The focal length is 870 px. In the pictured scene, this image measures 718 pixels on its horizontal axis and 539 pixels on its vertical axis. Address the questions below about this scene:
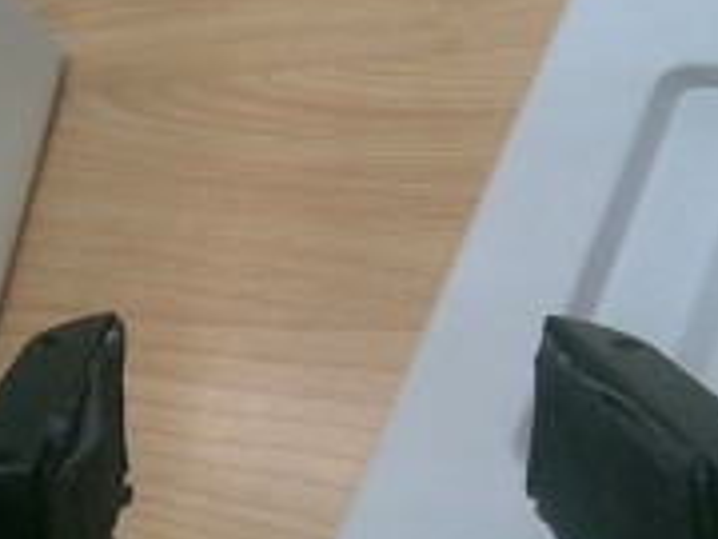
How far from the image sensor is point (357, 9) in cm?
32.4

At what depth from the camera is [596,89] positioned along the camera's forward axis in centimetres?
23.5

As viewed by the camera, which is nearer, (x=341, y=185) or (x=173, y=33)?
(x=341, y=185)

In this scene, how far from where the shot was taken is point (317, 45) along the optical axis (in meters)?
0.325

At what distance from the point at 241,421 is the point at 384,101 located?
0.117 metres

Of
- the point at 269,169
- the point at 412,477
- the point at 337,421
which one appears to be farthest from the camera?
the point at 269,169

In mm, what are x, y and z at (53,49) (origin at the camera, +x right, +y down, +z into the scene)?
(-133, -95, 370)

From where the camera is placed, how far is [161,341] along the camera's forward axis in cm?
28.8

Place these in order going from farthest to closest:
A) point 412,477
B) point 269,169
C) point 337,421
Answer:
point 269,169 > point 337,421 > point 412,477

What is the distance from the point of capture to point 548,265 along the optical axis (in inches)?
8.51

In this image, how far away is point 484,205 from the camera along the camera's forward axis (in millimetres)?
231

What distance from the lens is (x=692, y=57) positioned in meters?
0.229

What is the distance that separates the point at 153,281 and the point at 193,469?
74 mm

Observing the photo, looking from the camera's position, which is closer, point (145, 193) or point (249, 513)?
point (249, 513)

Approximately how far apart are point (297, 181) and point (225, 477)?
0.338ft

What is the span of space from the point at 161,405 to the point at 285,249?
65 millimetres

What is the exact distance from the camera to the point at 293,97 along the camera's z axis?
31.7cm

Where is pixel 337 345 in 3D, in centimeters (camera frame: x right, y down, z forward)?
(-0.7, 2.3, 26.1)

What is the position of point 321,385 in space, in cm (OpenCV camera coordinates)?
(-1.2, 3.5, 25.6)

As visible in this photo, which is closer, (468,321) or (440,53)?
(468,321)

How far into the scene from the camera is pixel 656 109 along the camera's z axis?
228 millimetres

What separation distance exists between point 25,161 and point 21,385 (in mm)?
289

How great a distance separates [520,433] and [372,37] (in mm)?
169
